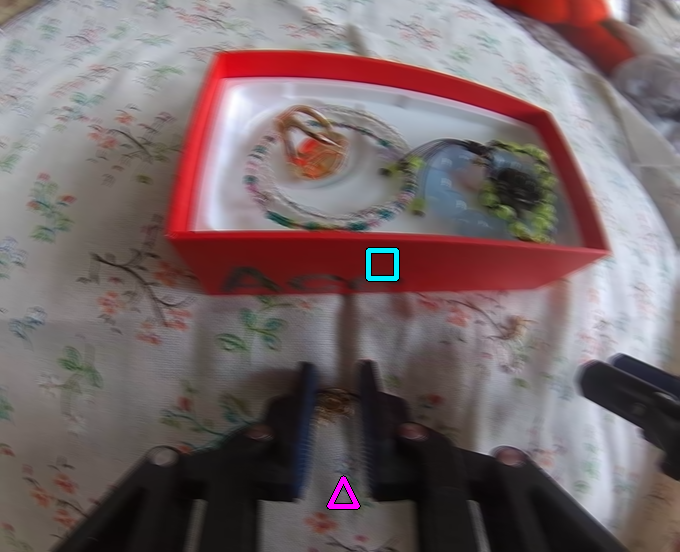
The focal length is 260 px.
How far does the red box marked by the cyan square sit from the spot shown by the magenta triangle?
~95 millimetres.
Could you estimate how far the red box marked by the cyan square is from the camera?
~103 millimetres.
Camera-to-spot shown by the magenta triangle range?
~110 millimetres.
